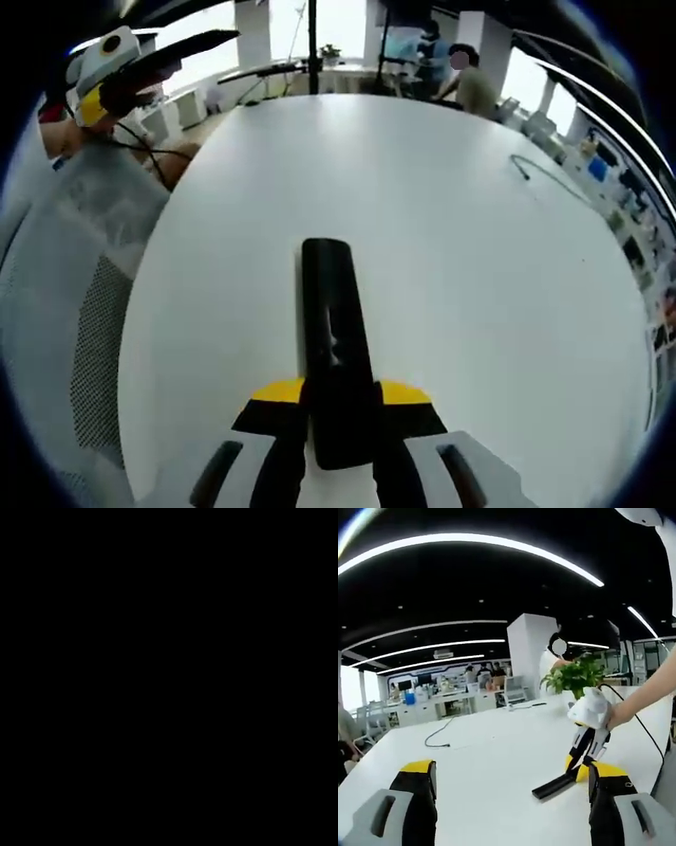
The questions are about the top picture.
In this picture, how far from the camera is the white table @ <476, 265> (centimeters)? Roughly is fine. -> 18 centimeters
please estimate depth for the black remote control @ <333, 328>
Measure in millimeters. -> 117 millimeters
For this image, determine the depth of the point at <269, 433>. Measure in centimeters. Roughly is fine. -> 6 centimeters
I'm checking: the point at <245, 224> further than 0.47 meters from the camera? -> No
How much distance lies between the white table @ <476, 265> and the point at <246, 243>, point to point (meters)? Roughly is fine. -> 0.21 meters
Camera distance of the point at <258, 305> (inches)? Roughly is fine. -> 6 inches
